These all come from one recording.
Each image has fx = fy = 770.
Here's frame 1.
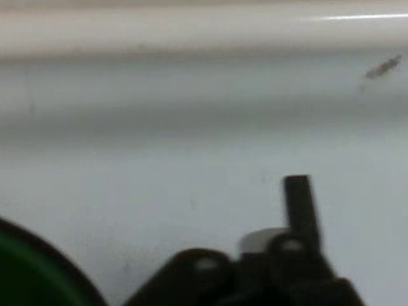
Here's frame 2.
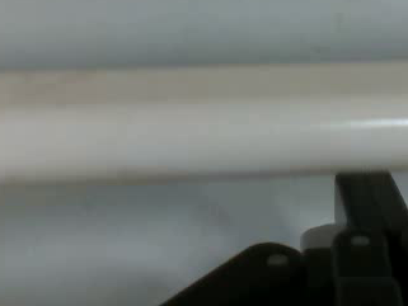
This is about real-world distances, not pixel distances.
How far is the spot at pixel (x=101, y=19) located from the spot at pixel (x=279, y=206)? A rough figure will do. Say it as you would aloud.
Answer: Nine centimetres
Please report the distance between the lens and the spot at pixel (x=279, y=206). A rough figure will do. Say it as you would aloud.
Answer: Twenty-five centimetres
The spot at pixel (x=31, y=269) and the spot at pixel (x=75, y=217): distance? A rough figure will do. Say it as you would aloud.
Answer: Two centimetres
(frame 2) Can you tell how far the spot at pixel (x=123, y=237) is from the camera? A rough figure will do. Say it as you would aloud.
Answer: Twenty-three centimetres
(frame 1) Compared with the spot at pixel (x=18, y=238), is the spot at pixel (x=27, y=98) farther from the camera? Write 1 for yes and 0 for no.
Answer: 1
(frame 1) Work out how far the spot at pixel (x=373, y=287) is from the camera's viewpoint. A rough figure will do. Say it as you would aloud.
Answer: Twenty-seven centimetres
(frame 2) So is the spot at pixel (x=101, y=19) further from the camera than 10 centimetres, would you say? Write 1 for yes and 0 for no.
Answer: 1
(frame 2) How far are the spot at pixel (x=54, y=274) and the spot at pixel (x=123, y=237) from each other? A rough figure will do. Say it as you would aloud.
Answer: Two centimetres
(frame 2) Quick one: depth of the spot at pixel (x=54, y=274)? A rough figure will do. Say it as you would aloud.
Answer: Twenty-two centimetres
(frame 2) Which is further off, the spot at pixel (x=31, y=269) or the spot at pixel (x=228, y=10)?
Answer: The spot at pixel (x=228, y=10)
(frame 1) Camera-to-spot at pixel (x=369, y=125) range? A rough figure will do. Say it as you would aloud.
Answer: Twenty-nine centimetres
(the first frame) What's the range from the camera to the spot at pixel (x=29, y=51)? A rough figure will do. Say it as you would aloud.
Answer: Eighteen centimetres
